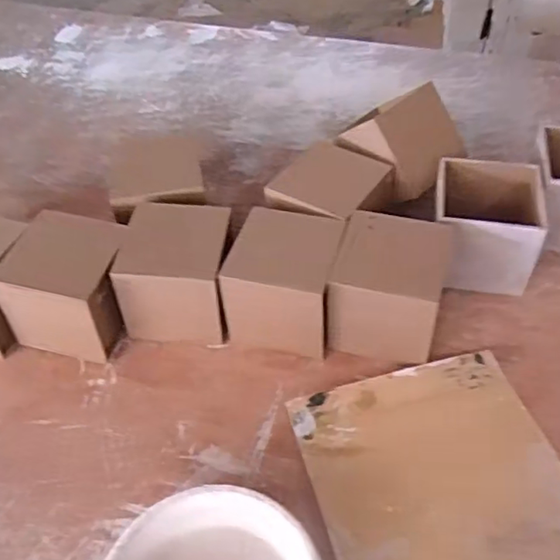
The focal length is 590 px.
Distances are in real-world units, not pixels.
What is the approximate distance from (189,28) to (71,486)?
92.8 centimetres

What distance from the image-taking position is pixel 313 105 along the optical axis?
3.302ft

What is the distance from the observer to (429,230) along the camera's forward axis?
2.057 ft

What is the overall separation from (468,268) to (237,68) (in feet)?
2.069

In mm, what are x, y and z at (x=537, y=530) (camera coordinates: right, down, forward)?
(223, 217, 515)

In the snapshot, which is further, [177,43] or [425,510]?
[177,43]

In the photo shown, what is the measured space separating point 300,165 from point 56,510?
1.499ft

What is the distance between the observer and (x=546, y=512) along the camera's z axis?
0.526 metres

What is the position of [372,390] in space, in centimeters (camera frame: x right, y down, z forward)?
(9.5, 11.3, 61.1)

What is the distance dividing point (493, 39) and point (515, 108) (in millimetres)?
1291

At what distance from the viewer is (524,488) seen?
0.538 metres

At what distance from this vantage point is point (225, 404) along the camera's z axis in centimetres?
63.0

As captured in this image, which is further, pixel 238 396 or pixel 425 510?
pixel 238 396

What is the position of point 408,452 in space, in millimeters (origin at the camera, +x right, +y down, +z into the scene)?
(122, 164, 565)

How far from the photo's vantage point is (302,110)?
39.59 inches

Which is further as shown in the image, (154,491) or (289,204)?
(289,204)

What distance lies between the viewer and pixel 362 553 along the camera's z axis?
0.509 m

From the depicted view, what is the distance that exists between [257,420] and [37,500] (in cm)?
22.1

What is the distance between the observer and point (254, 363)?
2.159 feet

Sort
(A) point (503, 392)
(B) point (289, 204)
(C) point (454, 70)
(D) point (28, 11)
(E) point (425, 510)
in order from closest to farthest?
1. (E) point (425, 510)
2. (A) point (503, 392)
3. (B) point (289, 204)
4. (C) point (454, 70)
5. (D) point (28, 11)

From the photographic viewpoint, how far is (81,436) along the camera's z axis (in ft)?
1.981

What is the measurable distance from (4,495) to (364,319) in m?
0.382

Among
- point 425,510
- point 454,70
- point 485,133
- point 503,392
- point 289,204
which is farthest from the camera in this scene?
point 454,70
